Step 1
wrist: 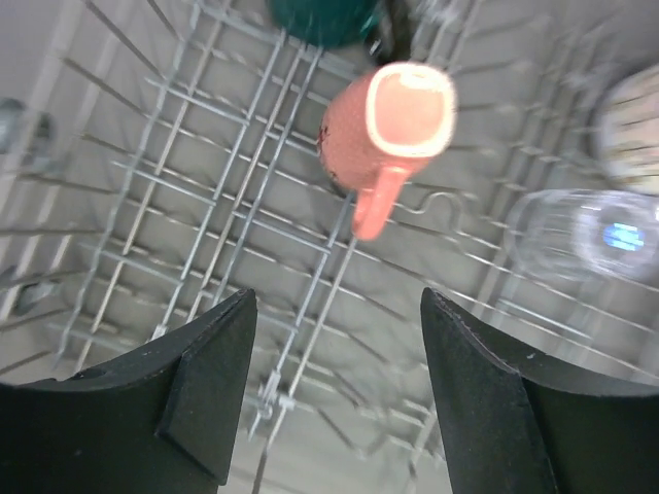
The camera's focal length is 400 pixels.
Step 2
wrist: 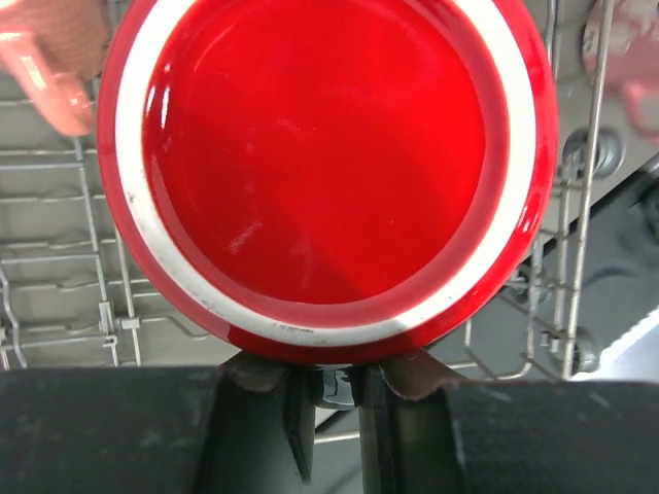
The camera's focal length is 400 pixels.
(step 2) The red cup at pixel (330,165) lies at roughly 3.4 inches from the camera.
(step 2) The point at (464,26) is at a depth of 3.1 inches.
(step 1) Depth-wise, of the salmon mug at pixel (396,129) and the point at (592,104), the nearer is the salmon mug at pixel (396,129).
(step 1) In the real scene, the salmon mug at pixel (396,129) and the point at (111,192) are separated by 7.9 inches, point to point.
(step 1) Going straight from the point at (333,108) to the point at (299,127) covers 2.2 inches.
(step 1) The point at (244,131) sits 10.7 inches from the camera.
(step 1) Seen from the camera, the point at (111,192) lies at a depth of 10.6 inches.
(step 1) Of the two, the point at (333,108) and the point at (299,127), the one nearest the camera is the point at (333,108).
